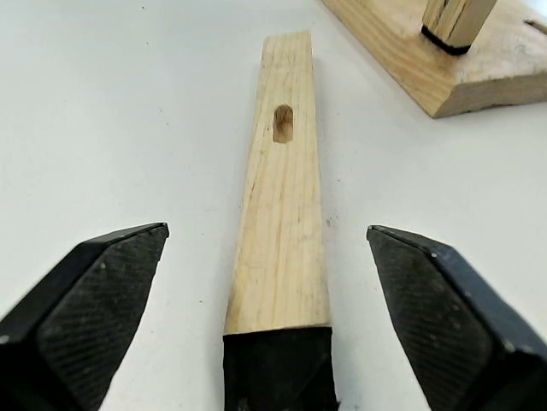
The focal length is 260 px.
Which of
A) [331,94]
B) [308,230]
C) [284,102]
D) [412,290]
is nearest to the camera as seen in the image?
[412,290]

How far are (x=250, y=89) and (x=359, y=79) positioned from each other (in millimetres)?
86

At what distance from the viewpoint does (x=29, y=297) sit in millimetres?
54

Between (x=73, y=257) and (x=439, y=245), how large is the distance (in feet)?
0.305

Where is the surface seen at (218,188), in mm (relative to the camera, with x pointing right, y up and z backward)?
(-32, 17, -149)

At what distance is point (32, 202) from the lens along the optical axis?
14.5cm

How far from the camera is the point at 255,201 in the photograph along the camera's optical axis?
0.358 ft

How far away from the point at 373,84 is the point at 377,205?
11.4cm

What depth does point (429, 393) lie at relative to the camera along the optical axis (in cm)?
6.3

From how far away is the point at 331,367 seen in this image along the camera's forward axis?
0.081 metres

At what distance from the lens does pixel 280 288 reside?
89 millimetres

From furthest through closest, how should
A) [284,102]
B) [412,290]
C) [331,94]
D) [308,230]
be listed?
[331,94]
[284,102]
[308,230]
[412,290]

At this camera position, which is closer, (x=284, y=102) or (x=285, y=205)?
(x=285, y=205)

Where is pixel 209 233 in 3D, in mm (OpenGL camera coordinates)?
(-33, -7, -134)

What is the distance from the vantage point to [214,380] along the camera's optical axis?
100 mm

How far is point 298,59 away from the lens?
0.161 metres

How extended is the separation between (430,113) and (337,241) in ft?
0.393

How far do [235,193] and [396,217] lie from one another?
0.290 feet

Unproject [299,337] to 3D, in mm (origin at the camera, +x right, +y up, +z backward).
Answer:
(8, -37, -81)

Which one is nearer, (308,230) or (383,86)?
(308,230)

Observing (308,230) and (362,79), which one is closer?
(308,230)

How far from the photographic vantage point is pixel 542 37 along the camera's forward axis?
0.191 metres

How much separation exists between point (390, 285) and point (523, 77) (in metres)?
0.184
